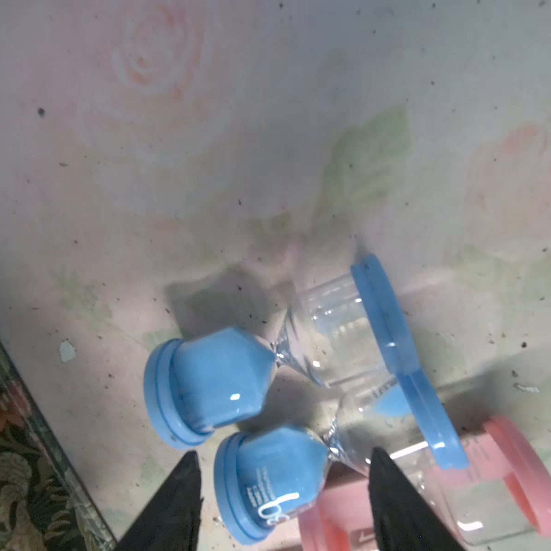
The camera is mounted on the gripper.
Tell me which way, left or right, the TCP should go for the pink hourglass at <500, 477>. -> right
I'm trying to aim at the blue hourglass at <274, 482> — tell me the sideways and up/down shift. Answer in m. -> 0.001 metres left and 0.045 metres down
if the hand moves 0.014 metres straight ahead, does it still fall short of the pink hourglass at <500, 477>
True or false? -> true
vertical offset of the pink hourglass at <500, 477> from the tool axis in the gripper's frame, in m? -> 0.051 metres down
